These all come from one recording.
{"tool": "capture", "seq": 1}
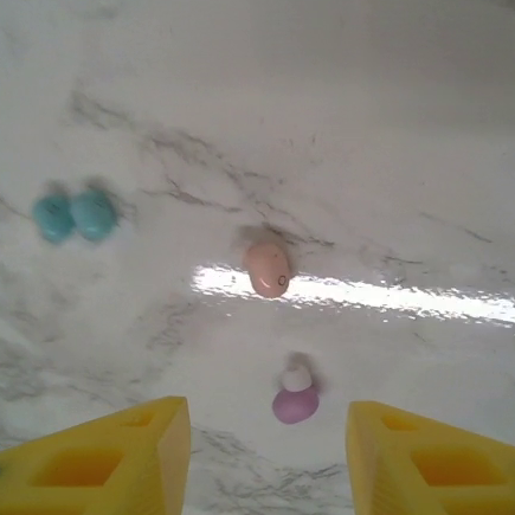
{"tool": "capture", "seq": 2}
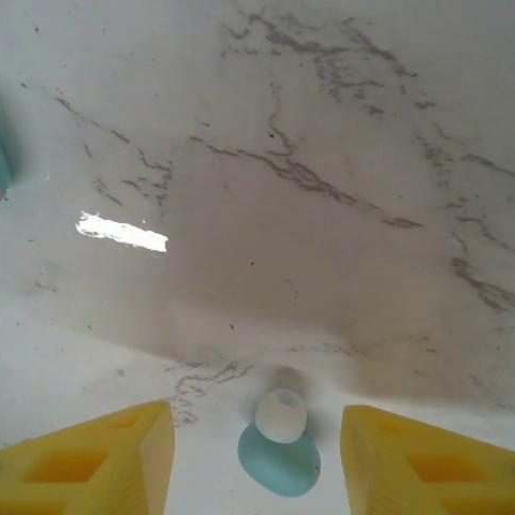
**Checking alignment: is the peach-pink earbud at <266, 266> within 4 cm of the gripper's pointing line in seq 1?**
Yep.

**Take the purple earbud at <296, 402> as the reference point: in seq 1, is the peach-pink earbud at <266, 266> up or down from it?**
Up.

